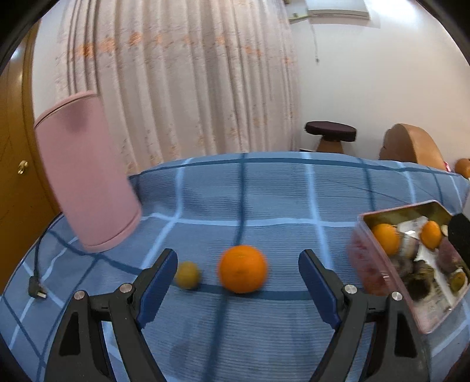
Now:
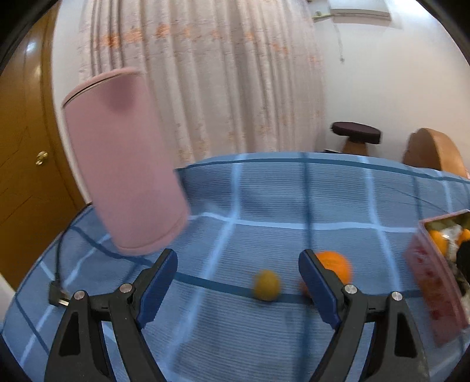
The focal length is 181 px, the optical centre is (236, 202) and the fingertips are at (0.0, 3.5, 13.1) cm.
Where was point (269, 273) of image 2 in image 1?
[191, 265]
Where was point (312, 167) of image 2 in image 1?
[250, 167]
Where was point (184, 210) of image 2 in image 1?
[137, 212]
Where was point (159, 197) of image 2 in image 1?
[111, 202]
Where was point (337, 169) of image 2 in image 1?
[276, 167]
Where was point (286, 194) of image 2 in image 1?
[223, 194]
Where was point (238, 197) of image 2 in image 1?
[181, 198]
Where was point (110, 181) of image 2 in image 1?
[72, 190]
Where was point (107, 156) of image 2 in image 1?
[68, 170]
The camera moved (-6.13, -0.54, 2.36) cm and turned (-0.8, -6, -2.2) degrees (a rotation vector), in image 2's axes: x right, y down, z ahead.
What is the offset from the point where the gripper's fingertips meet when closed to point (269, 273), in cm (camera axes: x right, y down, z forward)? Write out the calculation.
Match in image 1: (191, 265)
Lens distortion: too large to triangulate
Estimated depth: about 15.0 cm
Right of the camera: about 2.9 cm
Down from the camera: about 6.3 cm
Offset = (right, down, depth) - fingertips = (2.9, 6.3, 15.0) - (0.0, 3.5, 13.1) = (2.9, 2.8, 1.9) cm
Between the fingers? no
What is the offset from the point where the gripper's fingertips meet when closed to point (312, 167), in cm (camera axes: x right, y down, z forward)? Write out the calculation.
Match in image 1: (250, 167)
Lens distortion: too large to triangulate
Estimated depth: about 24.9 cm
Right of the camera: about 11.3 cm
Down from the camera: about -5.2 cm
Offset = (right, down, depth) - fingertips = (11.3, -5.2, 24.9) - (0.0, 3.5, 13.1) = (11.3, -8.7, 11.8) cm
Between the fingers? no
